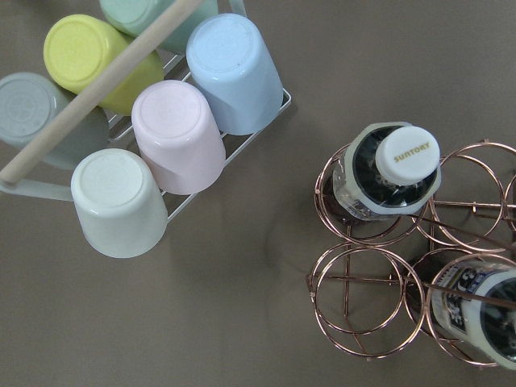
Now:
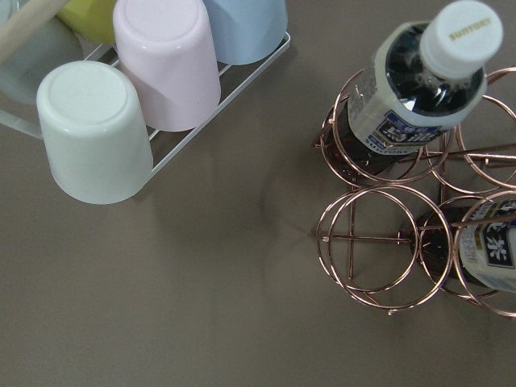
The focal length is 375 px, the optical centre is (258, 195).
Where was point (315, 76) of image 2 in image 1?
[314, 130]
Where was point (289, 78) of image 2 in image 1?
[291, 132]
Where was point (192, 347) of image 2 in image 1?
[203, 374]
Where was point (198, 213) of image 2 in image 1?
[209, 254]
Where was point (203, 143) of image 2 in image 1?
[213, 191]
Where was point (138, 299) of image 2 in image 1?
[156, 330]
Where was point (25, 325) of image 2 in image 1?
[61, 350]
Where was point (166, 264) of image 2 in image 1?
[181, 300]
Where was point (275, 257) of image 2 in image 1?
[277, 295]
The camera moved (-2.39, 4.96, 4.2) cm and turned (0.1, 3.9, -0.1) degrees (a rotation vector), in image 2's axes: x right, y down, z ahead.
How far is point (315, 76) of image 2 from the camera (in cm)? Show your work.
Same point in image 1: (314, 130)
Lens distortion: small
Without the rotation = (314, 130) rotated by (-0.1, -3.9, 0.1) degrees = (288, 131)
Parallax in y = 131 - 76 = 55 px
Pixels from centre = 131 - 195 = -64 px
Depth = (focal length * move down - pixels from centre * move ahead) / parallax = (375 * 4.96 - (-64) * 4.2) / 55 = (1860 - (-268.8)) / 55 = 2128.8 / 55 = 38.7 cm
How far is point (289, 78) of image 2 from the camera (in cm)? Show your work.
Same point in image 1: (291, 132)
Lens distortion: small
Without the rotation = (291, 132) rotated by (-0.1, -3.9, 0.1) degrees = (265, 133)
Parallax in y = 133 - 78 = 55 px
Pixels from centre = 133 - 195 = -62 px
Depth = (focal length * move down - pixels from centre * move ahead) / parallax = (375 * 4.96 - (-62) * 4.2) / 55 = (1860 - (-260.4)) / 55 = 2120.4 / 55 = 38.6 cm
